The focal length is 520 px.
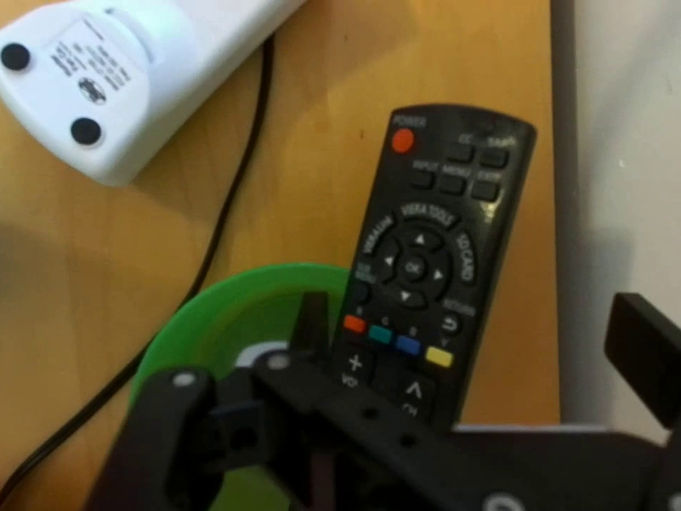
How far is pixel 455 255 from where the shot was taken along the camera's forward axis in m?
0.16

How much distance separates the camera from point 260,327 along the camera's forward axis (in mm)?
231

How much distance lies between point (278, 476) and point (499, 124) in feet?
0.39

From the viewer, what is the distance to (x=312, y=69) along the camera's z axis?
8.90 inches

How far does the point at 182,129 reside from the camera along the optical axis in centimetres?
22.3

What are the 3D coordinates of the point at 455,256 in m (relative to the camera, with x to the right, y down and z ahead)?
(0.036, 0.000, 0.162)

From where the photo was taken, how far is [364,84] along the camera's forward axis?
9.01 inches

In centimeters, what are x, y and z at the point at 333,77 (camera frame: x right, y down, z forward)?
(-0.3, -7.8, 22.7)

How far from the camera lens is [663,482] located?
0.231 ft

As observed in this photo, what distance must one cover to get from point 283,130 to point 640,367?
163 millimetres

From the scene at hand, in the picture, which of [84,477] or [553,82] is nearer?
[84,477]

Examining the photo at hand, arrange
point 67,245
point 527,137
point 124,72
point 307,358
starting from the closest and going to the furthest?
point 307,358 < point 527,137 < point 124,72 < point 67,245

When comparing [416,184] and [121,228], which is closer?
[416,184]

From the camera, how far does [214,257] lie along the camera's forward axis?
22.9 centimetres

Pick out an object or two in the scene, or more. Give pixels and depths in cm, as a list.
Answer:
- black remote (419,262): 16.4 cm
- green bowl (218,301): 19.4 cm

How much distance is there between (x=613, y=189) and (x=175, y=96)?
0.19m

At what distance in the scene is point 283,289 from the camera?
218mm

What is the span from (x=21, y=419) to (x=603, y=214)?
27.2cm
